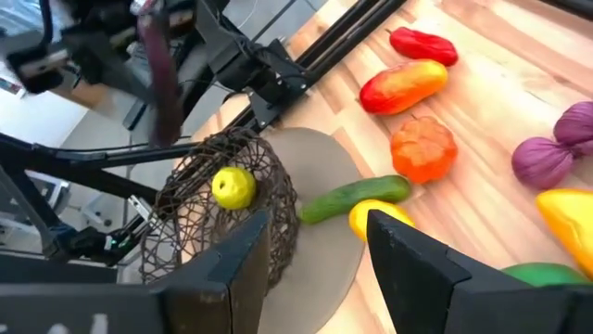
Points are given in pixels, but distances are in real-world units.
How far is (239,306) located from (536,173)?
321 mm

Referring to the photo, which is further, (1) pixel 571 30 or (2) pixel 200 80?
(2) pixel 200 80

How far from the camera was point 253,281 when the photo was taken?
0.252 ft

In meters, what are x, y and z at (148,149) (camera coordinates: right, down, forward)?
(-0.284, -0.039, 0.588)

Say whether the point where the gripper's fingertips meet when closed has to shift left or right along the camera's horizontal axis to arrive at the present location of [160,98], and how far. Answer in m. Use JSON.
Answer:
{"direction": "left", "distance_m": 0.137}

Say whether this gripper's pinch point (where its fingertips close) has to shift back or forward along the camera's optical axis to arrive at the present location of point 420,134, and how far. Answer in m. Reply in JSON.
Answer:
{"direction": "forward", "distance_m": 0.237}

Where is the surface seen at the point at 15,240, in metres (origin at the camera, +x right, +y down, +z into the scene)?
(-2.671, 0.683, 2.857)

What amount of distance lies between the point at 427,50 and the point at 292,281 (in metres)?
0.381

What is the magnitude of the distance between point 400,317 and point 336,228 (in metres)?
0.353

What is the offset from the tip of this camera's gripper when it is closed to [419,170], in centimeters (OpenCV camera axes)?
(13.3, -1.8, 23.1)

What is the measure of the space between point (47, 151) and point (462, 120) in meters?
0.655

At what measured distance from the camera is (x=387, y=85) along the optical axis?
406mm

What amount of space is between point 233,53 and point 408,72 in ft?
0.891

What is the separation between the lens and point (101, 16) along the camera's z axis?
27.1 cm

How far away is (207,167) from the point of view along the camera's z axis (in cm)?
65.9

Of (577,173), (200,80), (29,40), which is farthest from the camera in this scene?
(200,80)

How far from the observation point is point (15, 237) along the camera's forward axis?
2860 millimetres

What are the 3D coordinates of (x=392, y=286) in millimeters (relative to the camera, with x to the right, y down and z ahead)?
(29, 33, 86)

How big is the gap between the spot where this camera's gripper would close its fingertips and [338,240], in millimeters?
327

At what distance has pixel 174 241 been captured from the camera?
2.062ft

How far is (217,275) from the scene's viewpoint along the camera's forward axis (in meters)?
0.060

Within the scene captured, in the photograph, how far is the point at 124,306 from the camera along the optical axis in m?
0.035

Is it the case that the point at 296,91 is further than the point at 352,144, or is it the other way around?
the point at 296,91

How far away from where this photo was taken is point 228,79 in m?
0.509

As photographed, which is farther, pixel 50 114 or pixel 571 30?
pixel 50 114

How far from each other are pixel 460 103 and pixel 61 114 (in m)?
5.464

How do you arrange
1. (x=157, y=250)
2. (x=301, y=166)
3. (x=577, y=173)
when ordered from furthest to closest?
(x=157, y=250)
(x=301, y=166)
(x=577, y=173)
